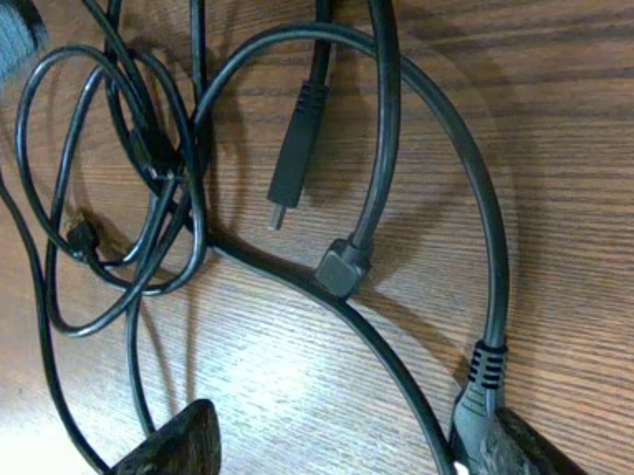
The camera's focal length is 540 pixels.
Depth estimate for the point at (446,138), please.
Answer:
Maybe 16.1 cm.
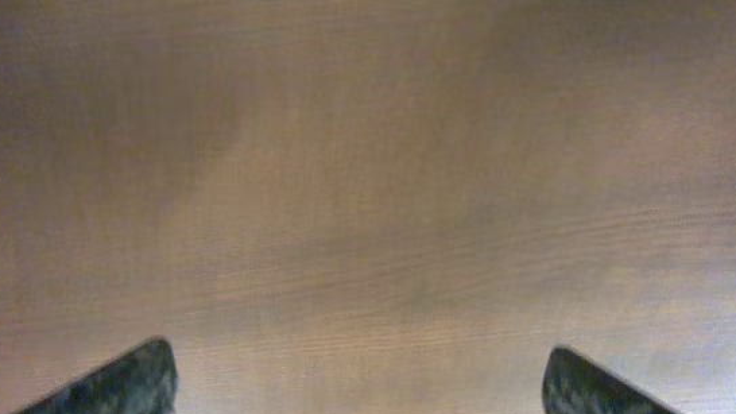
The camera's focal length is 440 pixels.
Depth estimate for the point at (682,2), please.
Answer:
Maybe 24.4 cm.
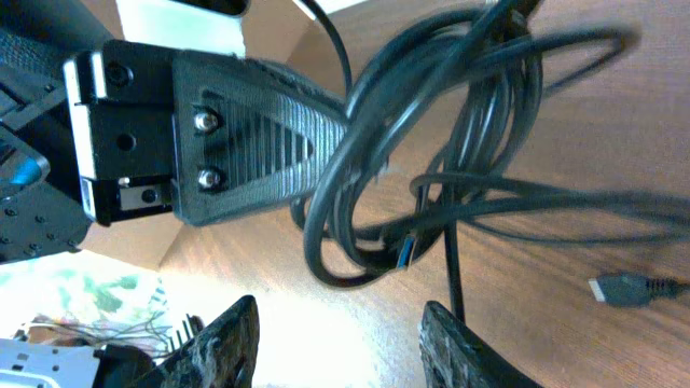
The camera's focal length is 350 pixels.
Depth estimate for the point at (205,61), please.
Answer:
Maybe 11.6 cm.
